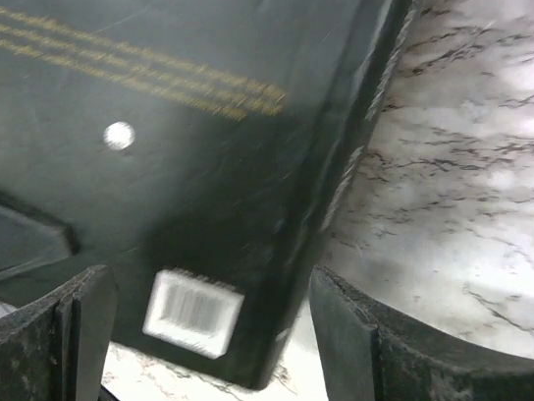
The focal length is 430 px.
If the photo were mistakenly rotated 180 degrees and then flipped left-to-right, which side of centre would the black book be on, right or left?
left
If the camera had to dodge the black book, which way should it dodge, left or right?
right
